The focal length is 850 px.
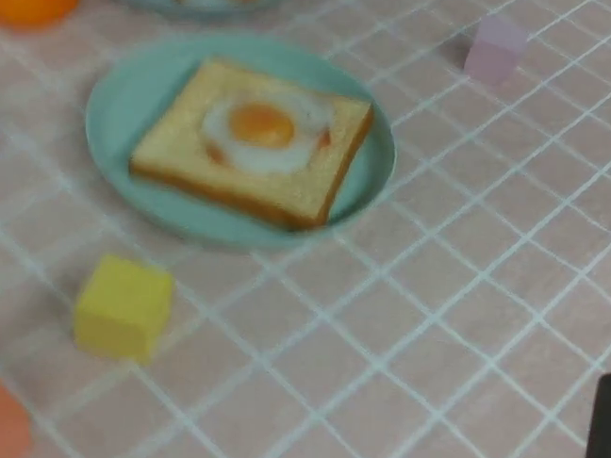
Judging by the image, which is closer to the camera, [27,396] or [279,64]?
[27,396]

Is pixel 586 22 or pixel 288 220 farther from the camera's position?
pixel 586 22

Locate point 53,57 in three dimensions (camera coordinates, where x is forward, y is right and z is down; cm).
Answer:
(60.0, -17.6, -12.1)

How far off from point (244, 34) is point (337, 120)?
13.3 centimetres

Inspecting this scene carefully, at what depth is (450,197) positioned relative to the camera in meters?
0.584

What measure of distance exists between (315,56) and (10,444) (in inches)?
13.36

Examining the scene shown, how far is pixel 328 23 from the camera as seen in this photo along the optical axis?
67.4cm

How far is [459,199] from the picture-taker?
584 millimetres

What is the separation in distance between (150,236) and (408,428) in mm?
184

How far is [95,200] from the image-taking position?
51.1cm

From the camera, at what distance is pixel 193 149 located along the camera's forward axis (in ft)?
1.671

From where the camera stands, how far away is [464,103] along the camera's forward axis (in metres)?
0.645

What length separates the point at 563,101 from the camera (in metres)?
0.670

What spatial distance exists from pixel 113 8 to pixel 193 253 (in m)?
0.247

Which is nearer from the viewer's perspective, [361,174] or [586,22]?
[361,174]

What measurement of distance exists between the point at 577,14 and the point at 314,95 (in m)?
0.328

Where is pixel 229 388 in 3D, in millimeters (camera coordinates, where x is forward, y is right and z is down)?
(442, -39, 83)

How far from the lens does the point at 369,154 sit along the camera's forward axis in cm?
55.4

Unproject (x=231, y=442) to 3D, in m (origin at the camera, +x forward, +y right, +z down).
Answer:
(0.420, -0.036, 0.105)

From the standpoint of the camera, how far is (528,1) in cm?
76.1

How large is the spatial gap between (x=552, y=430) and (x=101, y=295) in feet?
0.843
